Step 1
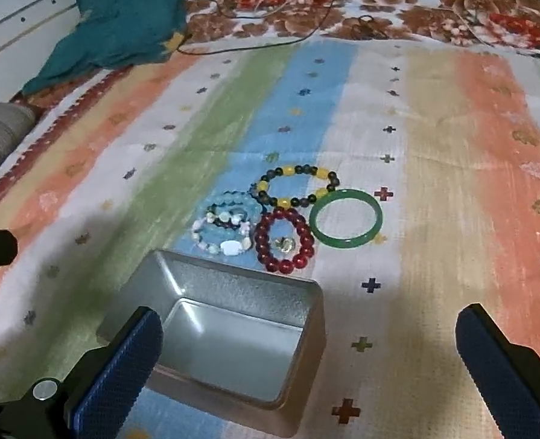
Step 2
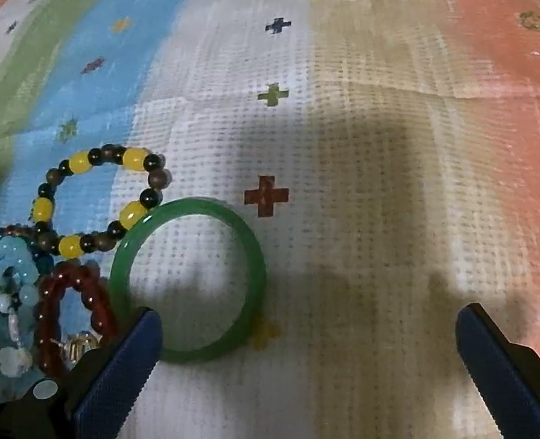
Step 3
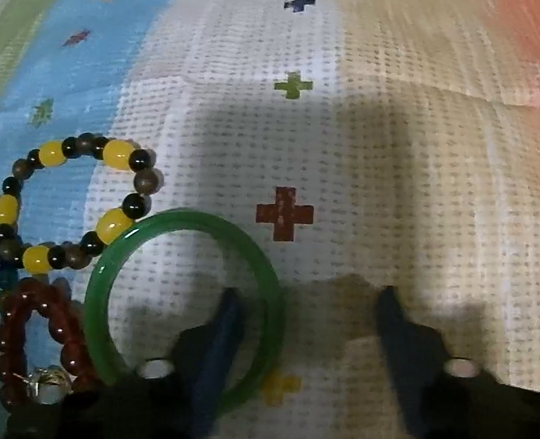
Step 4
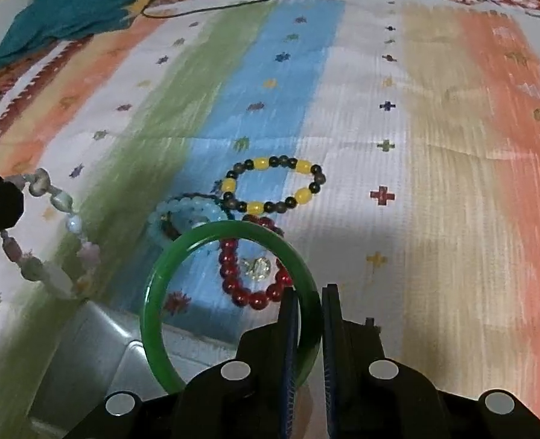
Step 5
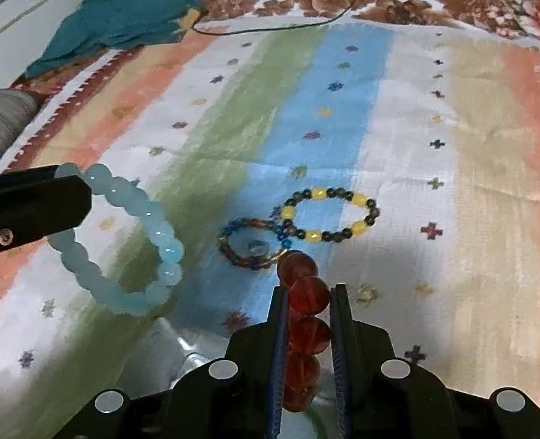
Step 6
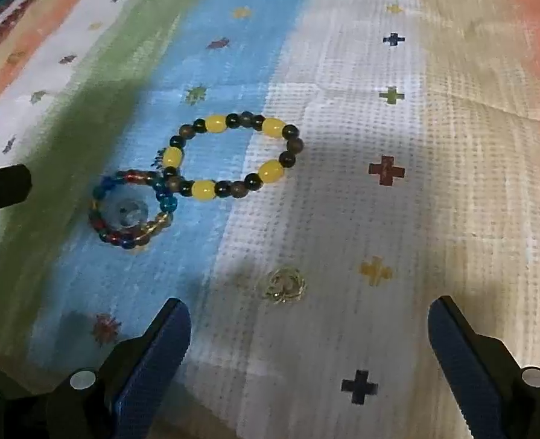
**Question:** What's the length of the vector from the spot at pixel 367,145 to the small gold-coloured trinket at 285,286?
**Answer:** The distance from the spot at pixel 367,145 to the small gold-coloured trinket at 285,286 is 94 mm.

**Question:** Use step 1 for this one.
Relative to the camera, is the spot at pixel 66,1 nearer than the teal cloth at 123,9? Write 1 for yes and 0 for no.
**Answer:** 0

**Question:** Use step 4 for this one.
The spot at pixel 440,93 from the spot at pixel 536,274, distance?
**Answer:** Between the spot at pixel 440,93 and the spot at pixel 536,274, the distance is 234 mm.

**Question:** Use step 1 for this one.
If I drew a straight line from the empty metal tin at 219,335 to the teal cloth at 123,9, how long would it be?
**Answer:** A string stretched from the empty metal tin at 219,335 to the teal cloth at 123,9 would measure 956 mm.

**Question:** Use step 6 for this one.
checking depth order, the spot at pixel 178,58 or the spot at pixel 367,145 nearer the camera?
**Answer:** Between the spot at pixel 178,58 and the spot at pixel 367,145, the one that comes first in depth is the spot at pixel 367,145.

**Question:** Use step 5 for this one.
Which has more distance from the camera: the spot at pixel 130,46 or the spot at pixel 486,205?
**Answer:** Of the spot at pixel 486,205 and the spot at pixel 130,46, the one sitting further away is the spot at pixel 130,46.

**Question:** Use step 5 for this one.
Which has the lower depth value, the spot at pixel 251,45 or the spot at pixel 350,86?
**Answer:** Between the spot at pixel 251,45 and the spot at pixel 350,86, the lens is nearest to the spot at pixel 350,86.

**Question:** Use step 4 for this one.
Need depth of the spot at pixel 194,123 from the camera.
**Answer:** Measured from the camera, the spot at pixel 194,123 is 403 mm away.

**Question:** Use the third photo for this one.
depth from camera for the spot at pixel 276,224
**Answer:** The spot at pixel 276,224 lies at roughly 128 mm from the camera.

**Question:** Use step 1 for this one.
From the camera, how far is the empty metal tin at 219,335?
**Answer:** The empty metal tin at 219,335 is at a depth of 293 mm.

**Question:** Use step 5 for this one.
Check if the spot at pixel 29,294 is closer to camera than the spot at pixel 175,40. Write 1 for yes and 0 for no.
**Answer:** 1

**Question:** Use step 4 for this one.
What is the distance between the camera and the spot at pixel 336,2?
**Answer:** The depth of the spot at pixel 336,2 is 562 mm.

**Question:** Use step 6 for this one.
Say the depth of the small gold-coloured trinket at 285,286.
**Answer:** The small gold-coloured trinket at 285,286 is at a depth of 183 mm.

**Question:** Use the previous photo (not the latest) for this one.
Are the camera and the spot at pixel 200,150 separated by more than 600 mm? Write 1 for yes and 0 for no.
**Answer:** 0

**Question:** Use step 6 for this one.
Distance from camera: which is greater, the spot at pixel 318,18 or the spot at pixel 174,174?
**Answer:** Of the spot at pixel 318,18 and the spot at pixel 174,174, the camera is farther from the spot at pixel 318,18.

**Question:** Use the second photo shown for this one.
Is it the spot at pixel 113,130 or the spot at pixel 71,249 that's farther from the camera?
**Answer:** Comparing the spot at pixel 71,249 and the spot at pixel 113,130, the more distant object is the spot at pixel 113,130.

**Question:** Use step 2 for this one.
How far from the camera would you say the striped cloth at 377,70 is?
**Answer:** Relative to the camera, the striped cloth at 377,70 sits at a depth of 185 mm.

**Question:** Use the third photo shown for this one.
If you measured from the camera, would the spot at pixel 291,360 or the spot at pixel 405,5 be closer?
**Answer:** Between the spot at pixel 291,360 and the spot at pixel 405,5, the one more in the foreground is the spot at pixel 291,360.

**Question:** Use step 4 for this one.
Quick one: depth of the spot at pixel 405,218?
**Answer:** The depth of the spot at pixel 405,218 is 277 mm.

